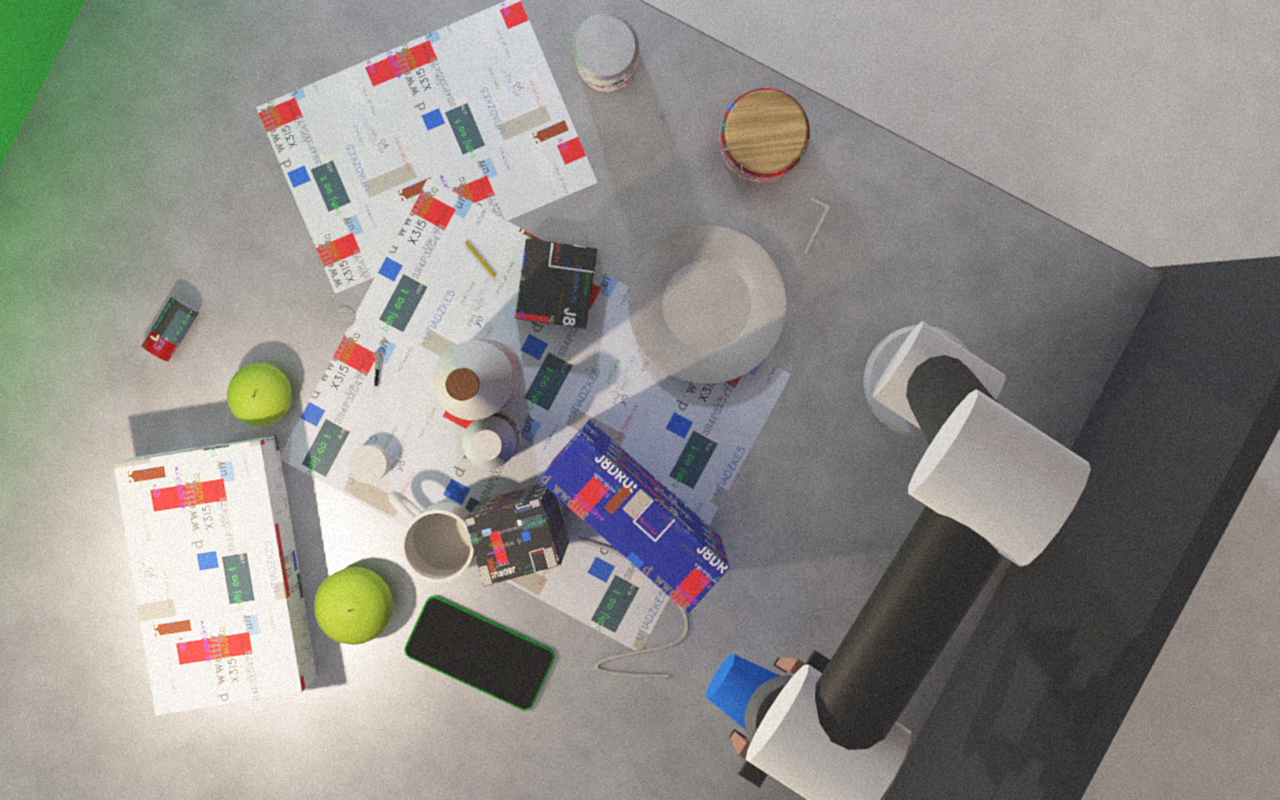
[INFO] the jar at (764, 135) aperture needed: 0.09 metres
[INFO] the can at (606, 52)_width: 0.06 metres
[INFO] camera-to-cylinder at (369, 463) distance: 2.27 metres
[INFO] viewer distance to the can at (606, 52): 2.16 metres
